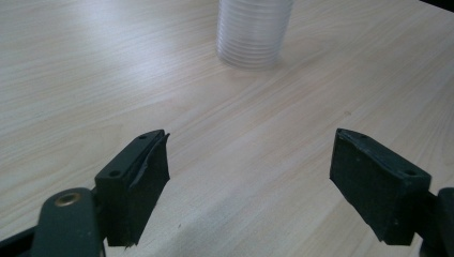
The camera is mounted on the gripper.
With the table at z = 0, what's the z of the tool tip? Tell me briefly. To bring its tips level with the table, the hand must descend 5.5 cm.
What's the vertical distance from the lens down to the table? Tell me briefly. The camera is 14.6 cm above the table.
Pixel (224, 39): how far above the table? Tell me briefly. Measured up from the table, pixel (224, 39) is at 2.5 cm.
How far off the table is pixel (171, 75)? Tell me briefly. Measured up from the table, pixel (171, 75) is at 0.0 cm.
